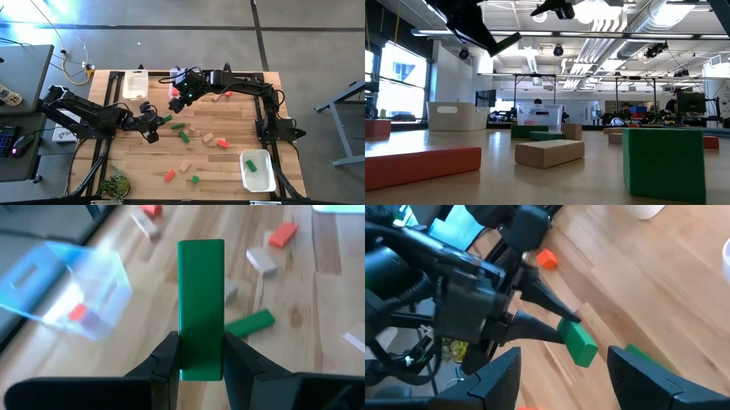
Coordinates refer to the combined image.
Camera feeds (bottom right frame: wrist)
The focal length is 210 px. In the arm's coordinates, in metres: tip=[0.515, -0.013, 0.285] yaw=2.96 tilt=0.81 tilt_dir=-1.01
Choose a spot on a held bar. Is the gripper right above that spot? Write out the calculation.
Held bar: at (579, 343)
Where the gripper would land: (653, 360)
Error right in the picture ~ -0.025 m
Error up in the picture ~ 0.012 m
Picture right, in the arm's axes = (cos(yaw), sin(yaw)) = (cos(2.96), sin(2.96)) = (-0.984, 0.181)
Picture up, in the arm's axes = (-sin(yaw), cos(yaw)) = (-0.181, -0.984)
Move = error right * picture right + error up * picture up = -0.025 * (-0.984, 0.181) + 0.012 * (-0.181, -0.984) = (0.022, -0.016) m
New position = tip + move = (0.515, -0.013) + (0.022, -0.016) = (0.537, -0.029) m
Distance to move = sqrt(0.022**2 + (-0.016)**2) = 0.027 m
Lined up (within 0.02 m)? 0.027 >= 0.02, so no
